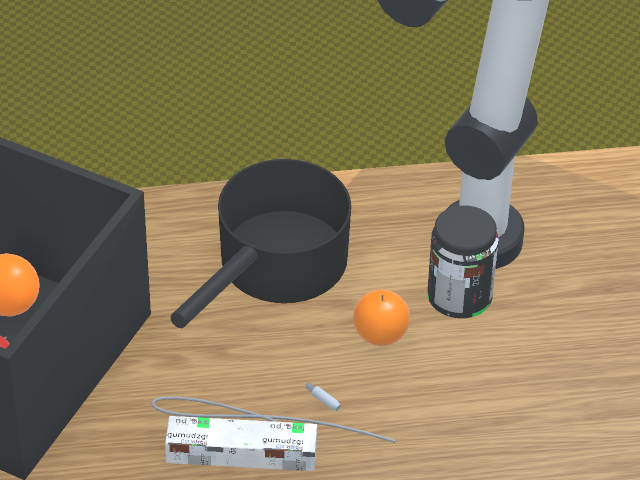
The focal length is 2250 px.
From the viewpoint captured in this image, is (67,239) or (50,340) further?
(67,239)

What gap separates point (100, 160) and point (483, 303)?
5.123 ft

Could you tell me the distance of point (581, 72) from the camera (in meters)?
4.45

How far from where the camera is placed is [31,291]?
2.81 m

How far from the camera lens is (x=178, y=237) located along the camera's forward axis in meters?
2.95

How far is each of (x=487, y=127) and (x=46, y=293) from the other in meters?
0.60

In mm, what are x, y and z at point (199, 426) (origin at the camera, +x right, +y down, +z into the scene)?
(-144, 223, 2680)

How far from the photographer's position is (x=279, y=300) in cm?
286.6

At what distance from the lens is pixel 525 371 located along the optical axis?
110.10 inches

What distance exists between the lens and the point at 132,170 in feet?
13.91

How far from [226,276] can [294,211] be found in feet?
0.82

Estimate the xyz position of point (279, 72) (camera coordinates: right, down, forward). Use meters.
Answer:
(-0.080, -0.331, 4.437)

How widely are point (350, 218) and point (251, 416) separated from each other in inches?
11.96

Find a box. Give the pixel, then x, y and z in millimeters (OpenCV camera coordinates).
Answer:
[241,443], at (-93, 241, 2663)

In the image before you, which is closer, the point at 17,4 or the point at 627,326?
the point at 627,326

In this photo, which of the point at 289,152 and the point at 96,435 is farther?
the point at 289,152

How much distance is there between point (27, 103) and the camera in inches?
171.80

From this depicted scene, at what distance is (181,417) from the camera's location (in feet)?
8.82
